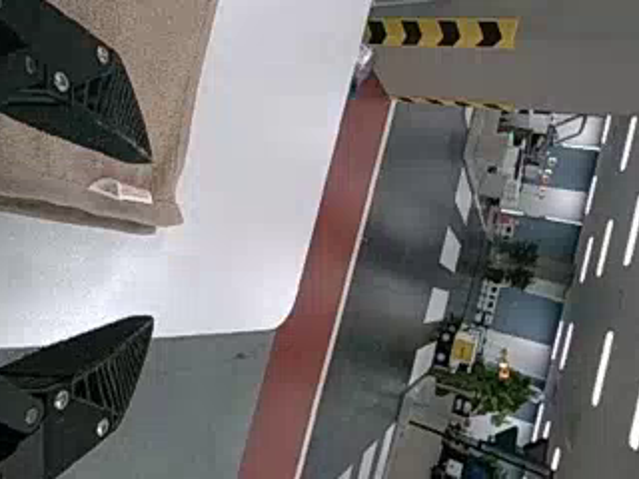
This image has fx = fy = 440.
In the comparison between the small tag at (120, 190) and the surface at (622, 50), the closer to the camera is the small tag at (120, 190).
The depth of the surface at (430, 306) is 6.7m.
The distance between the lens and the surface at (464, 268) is 9.4m.
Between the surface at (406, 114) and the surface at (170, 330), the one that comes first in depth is the surface at (170, 330).
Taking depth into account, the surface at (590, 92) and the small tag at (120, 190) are 2.7m apart.
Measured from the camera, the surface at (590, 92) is 2.3m away.
